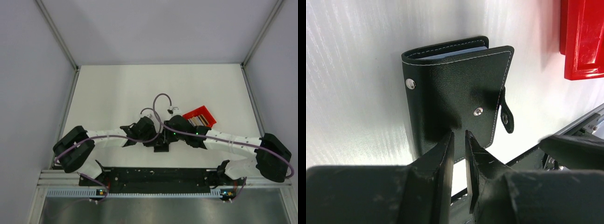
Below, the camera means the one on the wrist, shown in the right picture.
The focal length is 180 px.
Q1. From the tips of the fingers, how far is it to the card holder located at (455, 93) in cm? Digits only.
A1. 3.9

